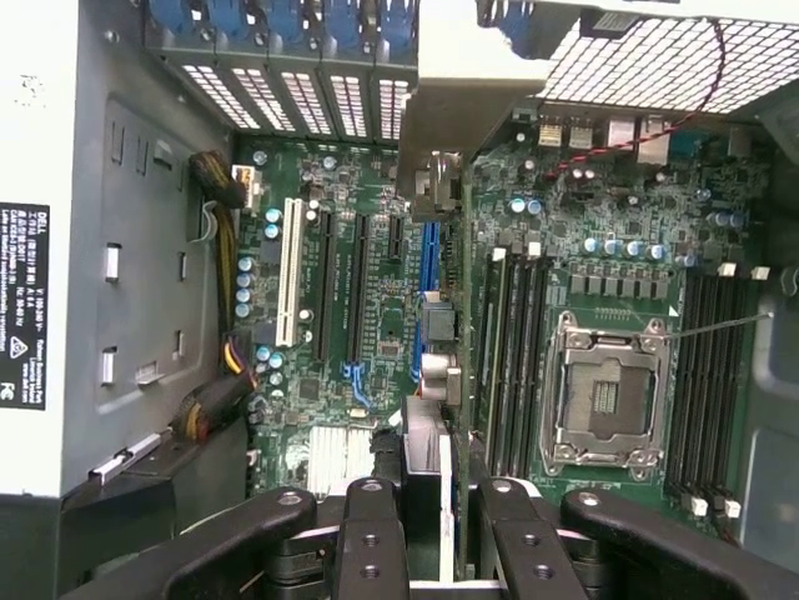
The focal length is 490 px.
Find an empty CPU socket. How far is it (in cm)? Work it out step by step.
Location: (606, 394)
Endpoints: (599, 465), (608, 331)
Size in pixels = sqrt((608 - 599)^2 + (465 - 331)^2) = 134 px
Actual size: about 8.3 cm
Distance = focal length * actual size / size in pixels = 490 * 8.3 / 134 = 30.4 cm
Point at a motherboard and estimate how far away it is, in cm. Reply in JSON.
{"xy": [338, 314], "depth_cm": 29.8}
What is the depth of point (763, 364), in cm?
29.9
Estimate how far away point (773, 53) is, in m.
0.190
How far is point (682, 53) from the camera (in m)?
0.197
